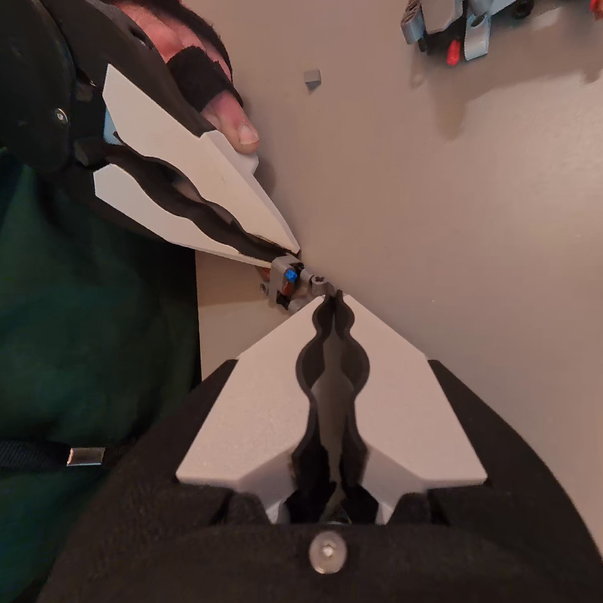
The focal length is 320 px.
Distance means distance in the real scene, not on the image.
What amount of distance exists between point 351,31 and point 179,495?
228mm

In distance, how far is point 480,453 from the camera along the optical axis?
0.205 feet

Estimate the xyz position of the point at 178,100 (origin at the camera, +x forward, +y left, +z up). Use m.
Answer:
(0.142, 0.047, 0.078)

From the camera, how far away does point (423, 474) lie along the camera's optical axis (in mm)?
59

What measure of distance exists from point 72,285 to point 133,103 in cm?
10.6

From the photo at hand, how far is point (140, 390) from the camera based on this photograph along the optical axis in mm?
198

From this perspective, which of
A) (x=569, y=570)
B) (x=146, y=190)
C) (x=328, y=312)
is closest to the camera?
(x=569, y=570)

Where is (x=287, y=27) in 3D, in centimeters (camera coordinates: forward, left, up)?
(22.6, 0.6, 17.3)

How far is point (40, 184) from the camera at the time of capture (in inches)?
8.49

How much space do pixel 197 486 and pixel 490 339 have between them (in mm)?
103

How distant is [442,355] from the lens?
12.0cm

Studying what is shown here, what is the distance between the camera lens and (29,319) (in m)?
0.181

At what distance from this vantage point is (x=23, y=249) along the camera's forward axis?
195 millimetres

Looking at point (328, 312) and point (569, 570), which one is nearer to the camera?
point (569, 570)

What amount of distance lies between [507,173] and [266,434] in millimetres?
125

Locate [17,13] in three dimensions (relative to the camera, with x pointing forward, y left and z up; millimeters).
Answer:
(141, 103, 104)

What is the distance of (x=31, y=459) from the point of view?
163 millimetres

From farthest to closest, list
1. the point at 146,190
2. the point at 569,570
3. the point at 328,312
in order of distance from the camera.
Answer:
the point at 146,190, the point at 328,312, the point at 569,570

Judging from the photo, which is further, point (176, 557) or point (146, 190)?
point (146, 190)

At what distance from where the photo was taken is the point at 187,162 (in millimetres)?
154

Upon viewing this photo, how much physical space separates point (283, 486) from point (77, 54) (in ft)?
0.579

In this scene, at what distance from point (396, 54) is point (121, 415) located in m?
0.239
